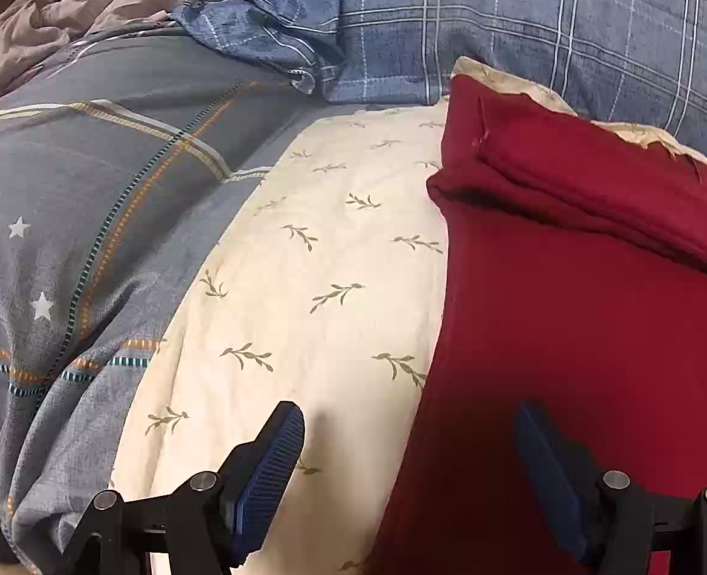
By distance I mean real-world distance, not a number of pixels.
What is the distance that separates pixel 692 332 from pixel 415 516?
18.5 centimetres

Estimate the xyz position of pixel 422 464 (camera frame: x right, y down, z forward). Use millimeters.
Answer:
(25, 67, 128)

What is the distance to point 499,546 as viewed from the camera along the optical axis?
4.10 inches

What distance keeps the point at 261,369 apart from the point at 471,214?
146mm

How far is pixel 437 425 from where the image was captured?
0.449ft

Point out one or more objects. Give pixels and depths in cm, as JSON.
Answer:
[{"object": "red garment", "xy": [616, 319], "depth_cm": 15.8}, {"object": "cream leaf-print cover", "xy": [313, 271], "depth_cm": 19.2}, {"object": "blue plaid pillow", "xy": [525, 17], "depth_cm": 28.7}]

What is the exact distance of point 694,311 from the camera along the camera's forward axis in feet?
0.508

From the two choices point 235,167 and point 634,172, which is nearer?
point 634,172

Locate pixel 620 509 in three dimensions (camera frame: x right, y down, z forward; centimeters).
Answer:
(5.3, 4.6, 5.2)

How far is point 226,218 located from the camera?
0.841ft

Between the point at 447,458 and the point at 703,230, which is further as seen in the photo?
the point at 703,230

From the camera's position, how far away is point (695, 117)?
0.259 meters

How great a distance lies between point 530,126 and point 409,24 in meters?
0.200

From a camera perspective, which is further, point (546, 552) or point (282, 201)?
point (282, 201)

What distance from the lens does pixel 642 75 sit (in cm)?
26.7

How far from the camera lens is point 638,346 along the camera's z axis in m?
0.146

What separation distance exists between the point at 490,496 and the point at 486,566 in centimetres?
2.8

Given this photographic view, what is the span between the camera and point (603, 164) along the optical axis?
0.723 feet
